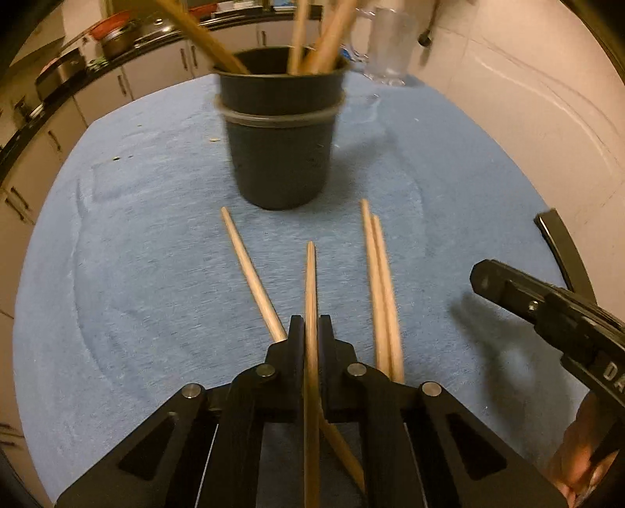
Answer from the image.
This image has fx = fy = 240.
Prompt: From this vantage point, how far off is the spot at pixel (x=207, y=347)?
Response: 0.12 m.

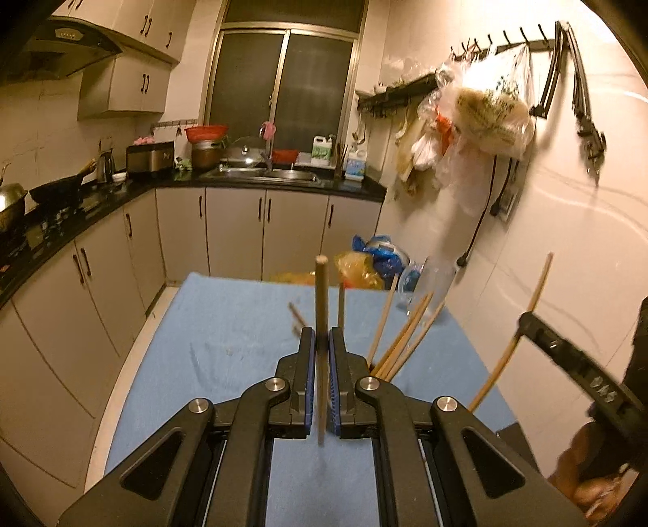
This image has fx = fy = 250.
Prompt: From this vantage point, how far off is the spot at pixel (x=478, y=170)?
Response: 0.59 m.

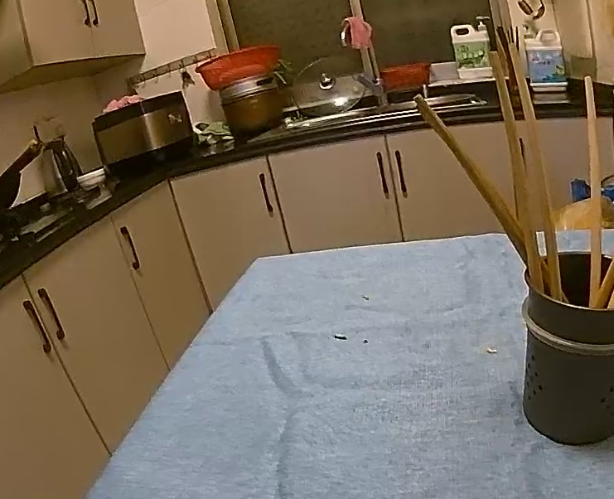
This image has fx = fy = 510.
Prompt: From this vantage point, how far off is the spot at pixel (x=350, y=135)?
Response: 1.52 m.

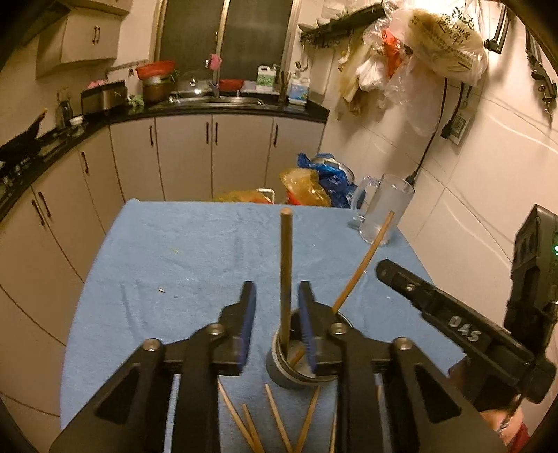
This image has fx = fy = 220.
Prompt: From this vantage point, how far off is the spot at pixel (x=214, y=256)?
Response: 0.36 m.

